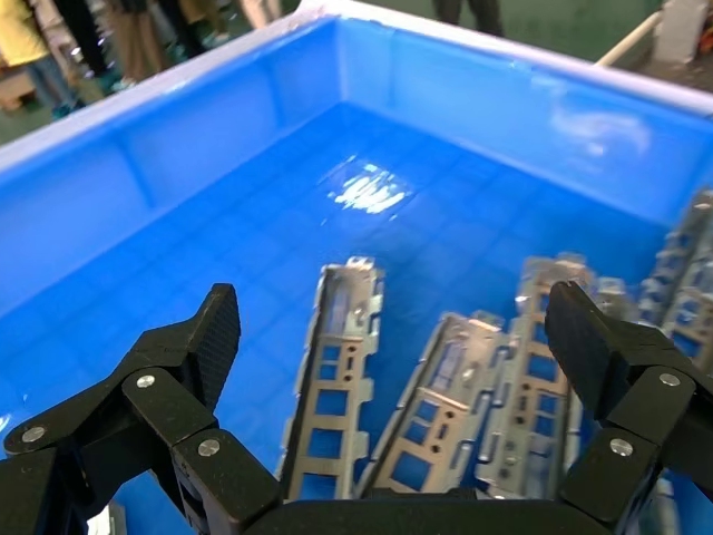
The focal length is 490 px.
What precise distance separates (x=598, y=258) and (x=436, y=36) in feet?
0.667

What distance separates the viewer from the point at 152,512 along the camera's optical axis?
211 mm

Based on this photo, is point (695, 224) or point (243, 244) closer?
point (695, 224)

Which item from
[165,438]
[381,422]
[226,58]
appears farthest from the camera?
[226,58]

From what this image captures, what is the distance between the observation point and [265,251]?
323mm

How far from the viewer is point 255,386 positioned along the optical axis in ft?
0.840

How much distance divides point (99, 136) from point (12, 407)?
0.161 meters

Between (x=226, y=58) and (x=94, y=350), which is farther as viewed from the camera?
(x=226, y=58)

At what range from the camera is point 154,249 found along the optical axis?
1.082 feet

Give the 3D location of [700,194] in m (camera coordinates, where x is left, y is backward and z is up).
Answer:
(-0.204, -0.283, 0.043)

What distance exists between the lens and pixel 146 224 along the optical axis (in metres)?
0.346

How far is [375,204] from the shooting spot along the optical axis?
350 millimetres

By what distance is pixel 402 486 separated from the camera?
207 mm

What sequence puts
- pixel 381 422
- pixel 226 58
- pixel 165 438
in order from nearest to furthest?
pixel 165 438 → pixel 381 422 → pixel 226 58

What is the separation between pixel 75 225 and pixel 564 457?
30.5 centimetres

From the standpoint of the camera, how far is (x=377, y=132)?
41.6 cm

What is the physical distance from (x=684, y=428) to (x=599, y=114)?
261mm

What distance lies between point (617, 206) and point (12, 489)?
35.1cm

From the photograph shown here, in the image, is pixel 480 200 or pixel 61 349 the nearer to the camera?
pixel 61 349

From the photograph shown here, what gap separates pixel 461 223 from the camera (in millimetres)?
332

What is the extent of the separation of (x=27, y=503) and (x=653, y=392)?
0.379 feet

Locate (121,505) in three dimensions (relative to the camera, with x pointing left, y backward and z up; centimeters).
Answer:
(10.4, -21.4, -10.6)

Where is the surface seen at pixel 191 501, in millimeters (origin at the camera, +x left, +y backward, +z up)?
(29, -86, -42)
